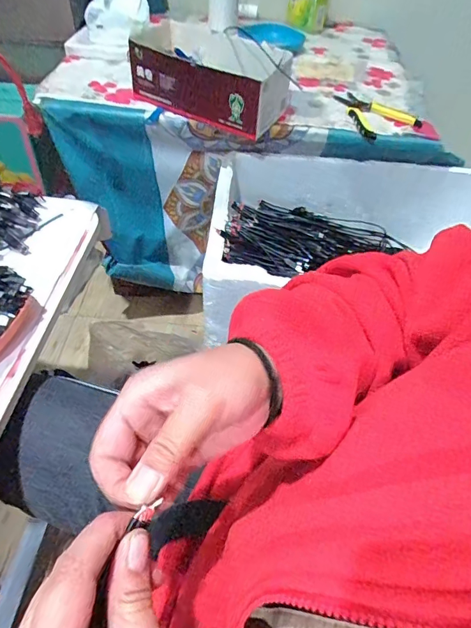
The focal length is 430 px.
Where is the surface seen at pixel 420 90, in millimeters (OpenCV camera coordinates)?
(386, -465, 889)

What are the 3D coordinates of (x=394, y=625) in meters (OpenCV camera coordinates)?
(0.059, 0.116, 0.158)

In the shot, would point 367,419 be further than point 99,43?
No

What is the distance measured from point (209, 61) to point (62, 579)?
0.808 m

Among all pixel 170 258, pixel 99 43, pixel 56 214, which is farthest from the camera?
pixel 170 258

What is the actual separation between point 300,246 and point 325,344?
40.5 cm

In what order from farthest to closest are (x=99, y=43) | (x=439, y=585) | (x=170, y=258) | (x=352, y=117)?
(x=170, y=258), (x=99, y=43), (x=352, y=117), (x=439, y=585)

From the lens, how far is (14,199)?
1.812ft

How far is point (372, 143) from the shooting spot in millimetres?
750

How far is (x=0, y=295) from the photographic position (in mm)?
398

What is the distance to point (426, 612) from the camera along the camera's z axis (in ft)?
0.506

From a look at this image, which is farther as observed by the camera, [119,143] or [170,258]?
[170,258]

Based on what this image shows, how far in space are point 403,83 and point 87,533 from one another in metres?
0.988

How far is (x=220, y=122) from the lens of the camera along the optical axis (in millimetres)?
703

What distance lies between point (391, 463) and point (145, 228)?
0.811 meters

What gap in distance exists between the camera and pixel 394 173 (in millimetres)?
799

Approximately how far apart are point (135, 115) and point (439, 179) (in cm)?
56.4

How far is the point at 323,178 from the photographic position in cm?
81.7

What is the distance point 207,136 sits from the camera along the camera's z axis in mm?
755

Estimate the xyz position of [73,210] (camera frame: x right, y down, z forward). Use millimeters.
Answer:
(-220, -140, 577)

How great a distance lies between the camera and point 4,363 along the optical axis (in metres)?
0.421

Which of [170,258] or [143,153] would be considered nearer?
[143,153]

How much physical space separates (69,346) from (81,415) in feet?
2.188
